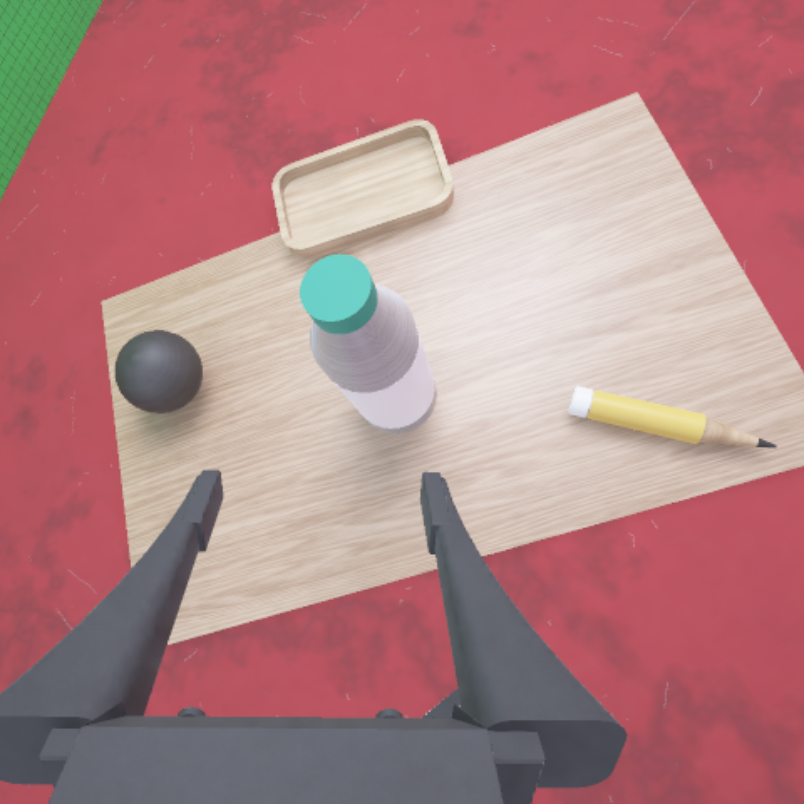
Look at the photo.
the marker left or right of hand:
Right
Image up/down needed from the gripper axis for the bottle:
Up
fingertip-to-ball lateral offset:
11 centimeters to the left
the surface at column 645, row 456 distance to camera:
31 centimeters
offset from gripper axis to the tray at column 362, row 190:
2 centimeters to the right, 6 centimeters up
